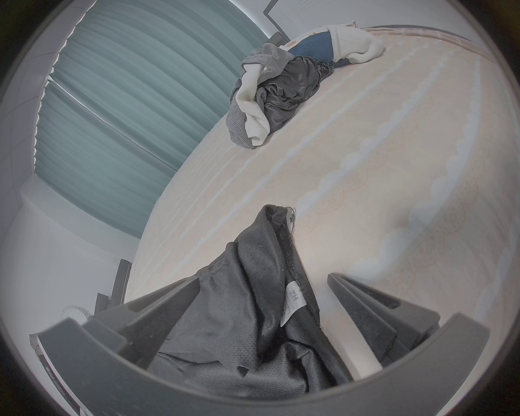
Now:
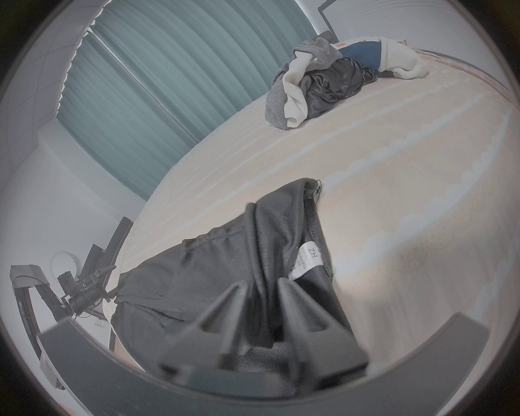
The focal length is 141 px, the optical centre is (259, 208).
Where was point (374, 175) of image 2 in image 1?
[347, 189]
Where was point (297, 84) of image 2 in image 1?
[253, 99]
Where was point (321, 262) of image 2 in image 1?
[303, 303]
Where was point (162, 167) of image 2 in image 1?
[147, 202]
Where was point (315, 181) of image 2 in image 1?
[286, 209]
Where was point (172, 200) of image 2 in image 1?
[161, 239]
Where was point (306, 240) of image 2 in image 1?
[288, 279]
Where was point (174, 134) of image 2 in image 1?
[151, 167]
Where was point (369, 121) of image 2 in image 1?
[332, 123]
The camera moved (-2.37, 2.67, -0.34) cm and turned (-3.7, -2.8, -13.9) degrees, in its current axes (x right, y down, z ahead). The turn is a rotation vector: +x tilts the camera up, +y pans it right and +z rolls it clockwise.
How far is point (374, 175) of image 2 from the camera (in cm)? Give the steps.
Match in image 1: (347, 189)
Lens distortion: too large to triangulate
Depth ≈ 10.6 cm
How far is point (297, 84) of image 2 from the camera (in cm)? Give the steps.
Match in image 1: (253, 99)
Lens distortion: too large to triangulate
Depth ≈ 20.1 cm
